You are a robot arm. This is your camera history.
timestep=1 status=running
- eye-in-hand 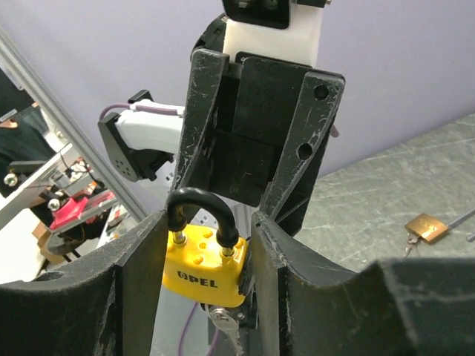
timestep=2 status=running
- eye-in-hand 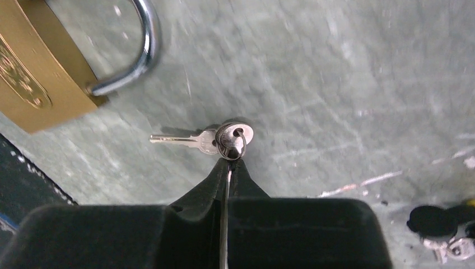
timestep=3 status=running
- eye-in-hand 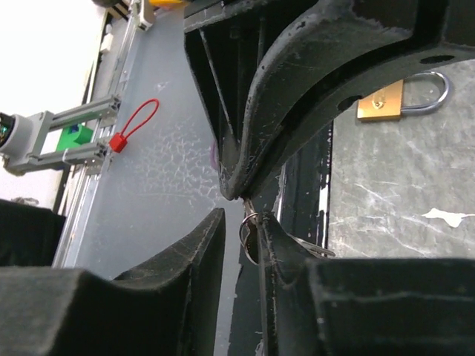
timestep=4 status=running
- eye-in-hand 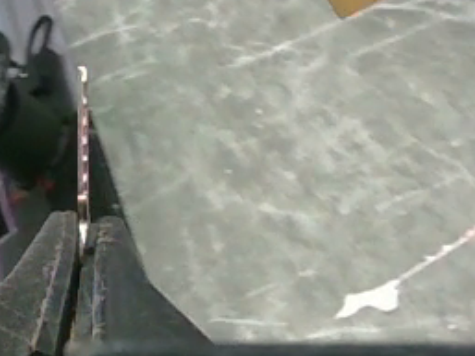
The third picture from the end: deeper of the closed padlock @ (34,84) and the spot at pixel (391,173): The spot at pixel (391,173)
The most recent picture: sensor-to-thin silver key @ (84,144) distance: 59.2 cm
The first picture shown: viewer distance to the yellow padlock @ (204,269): 15.7 cm
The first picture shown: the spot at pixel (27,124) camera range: 160.7 cm
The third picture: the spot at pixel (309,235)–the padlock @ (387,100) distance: 18.9 cm
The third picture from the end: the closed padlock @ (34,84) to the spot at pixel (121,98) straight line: 3.9 cm
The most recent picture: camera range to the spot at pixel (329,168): 49.1 cm
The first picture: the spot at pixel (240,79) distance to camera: 19.7 cm
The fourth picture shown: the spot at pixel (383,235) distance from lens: 45.7 cm
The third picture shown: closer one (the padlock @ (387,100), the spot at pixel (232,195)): The spot at pixel (232,195)
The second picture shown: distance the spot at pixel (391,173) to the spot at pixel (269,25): 11.5 cm
